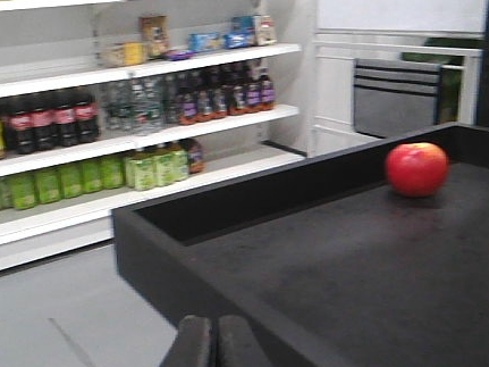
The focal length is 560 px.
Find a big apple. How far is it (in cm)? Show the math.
Location: (415, 167)
Edge pixels: (416, 143), (416, 197)
Apparent span = 197 − 143 = 54 px
Physical span ≈ 8.7 cm
Depth = focal length × physical span ÷ apparent span = 560 × 8.7 ÷ 54 = 90.2 cm
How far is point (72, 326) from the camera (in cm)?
191.0
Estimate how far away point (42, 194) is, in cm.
252.4
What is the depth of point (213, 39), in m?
2.765
